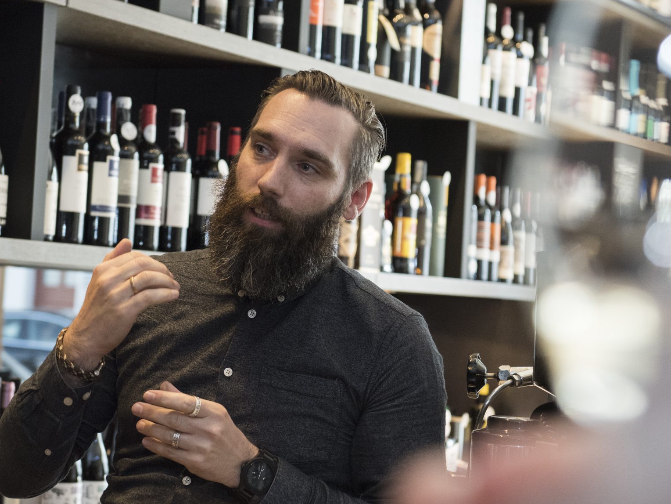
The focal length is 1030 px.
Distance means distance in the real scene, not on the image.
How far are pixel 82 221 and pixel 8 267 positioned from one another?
0.58m

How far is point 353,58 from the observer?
9.67 feet

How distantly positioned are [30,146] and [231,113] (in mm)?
661

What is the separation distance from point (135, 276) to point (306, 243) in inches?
15.1

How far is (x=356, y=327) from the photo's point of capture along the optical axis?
178 cm

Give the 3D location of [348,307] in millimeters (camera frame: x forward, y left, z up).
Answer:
(1805, -22, -97)

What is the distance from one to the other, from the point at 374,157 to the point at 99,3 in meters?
0.67

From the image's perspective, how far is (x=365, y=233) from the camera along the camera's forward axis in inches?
117

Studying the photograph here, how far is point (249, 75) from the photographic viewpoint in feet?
8.71

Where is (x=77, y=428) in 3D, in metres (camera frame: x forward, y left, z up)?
(1.70, 0.42, -0.29)

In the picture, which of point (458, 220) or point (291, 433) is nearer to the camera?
point (291, 433)

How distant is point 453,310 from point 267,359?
2.12m

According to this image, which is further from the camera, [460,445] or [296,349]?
[460,445]

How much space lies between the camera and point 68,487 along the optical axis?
242 centimetres

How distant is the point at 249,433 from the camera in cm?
168

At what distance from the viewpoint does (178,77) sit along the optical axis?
2.76 m

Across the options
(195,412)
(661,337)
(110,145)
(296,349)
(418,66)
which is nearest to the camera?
(661,337)

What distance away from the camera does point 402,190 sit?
3261mm

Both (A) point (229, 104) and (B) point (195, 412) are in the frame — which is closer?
(B) point (195, 412)

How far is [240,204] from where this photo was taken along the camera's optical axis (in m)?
1.81

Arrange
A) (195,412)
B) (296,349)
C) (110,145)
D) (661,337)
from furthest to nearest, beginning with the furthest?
(110,145)
(296,349)
(195,412)
(661,337)

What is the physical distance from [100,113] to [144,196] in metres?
0.21

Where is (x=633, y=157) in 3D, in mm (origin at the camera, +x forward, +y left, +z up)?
(239, -70, 22)
